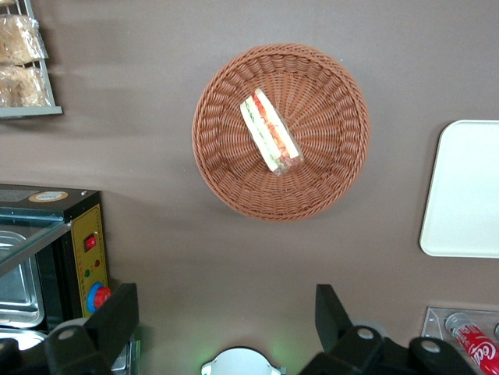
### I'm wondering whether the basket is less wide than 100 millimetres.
No

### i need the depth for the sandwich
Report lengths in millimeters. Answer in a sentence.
The sandwich sits 451 millimetres from the camera.

